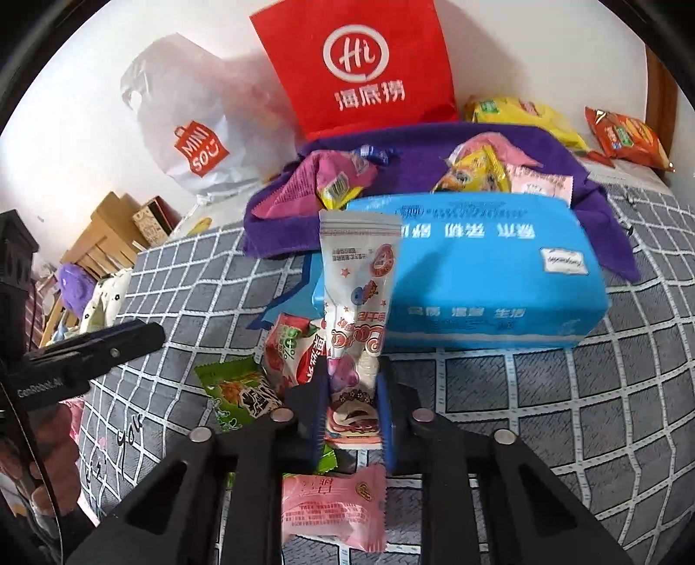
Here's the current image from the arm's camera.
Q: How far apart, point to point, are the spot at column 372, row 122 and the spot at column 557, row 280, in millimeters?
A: about 323 mm
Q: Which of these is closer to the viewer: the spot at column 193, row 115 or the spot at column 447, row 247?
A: the spot at column 447, row 247
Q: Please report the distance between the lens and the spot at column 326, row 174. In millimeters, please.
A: about 211 mm
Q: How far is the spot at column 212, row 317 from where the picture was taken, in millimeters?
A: about 233 mm
